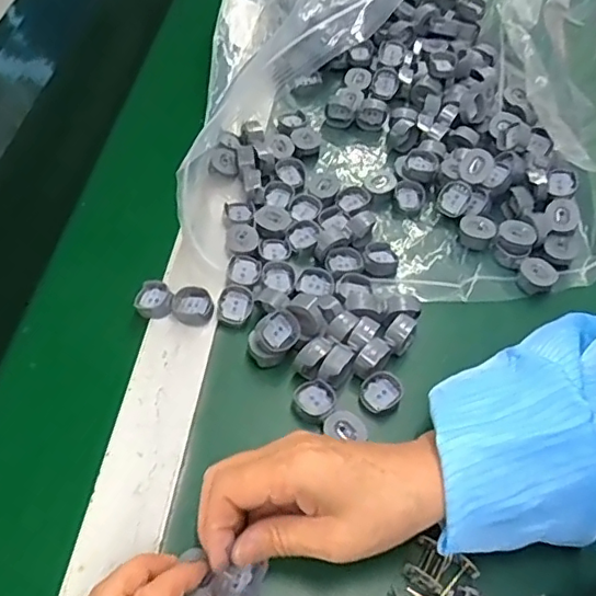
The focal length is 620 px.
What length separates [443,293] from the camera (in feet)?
1.57

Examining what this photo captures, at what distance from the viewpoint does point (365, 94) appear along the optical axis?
59.7 centimetres

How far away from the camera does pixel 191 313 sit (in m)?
0.44

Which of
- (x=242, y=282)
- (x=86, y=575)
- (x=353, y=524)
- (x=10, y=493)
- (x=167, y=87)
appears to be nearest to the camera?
(x=353, y=524)

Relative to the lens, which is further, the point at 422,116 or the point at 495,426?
the point at 422,116

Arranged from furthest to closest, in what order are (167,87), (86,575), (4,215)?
(4,215) → (167,87) → (86,575)

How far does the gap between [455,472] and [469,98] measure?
36.5cm

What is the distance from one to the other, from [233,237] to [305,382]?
130 millimetres

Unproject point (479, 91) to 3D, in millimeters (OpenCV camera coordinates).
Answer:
(167, -190, 570)

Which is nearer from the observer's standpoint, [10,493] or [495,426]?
[495,426]

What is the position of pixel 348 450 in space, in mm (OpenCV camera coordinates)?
(26, 79, 322)

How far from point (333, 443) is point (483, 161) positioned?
28.8cm

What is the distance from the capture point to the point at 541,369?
13.62 inches

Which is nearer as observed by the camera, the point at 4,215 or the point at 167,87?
the point at 167,87

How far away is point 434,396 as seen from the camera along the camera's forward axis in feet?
1.23

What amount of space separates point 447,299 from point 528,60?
28.1 cm

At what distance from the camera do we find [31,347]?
1.459ft

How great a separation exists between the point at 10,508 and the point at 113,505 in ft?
0.22

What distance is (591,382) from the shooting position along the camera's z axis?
36.8 centimetres

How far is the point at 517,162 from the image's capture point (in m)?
0.52

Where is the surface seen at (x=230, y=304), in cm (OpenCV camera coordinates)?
(-4.9, 0.4, 44.9)

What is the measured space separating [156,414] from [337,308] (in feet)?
0.47

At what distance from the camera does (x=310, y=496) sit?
0.31 meters
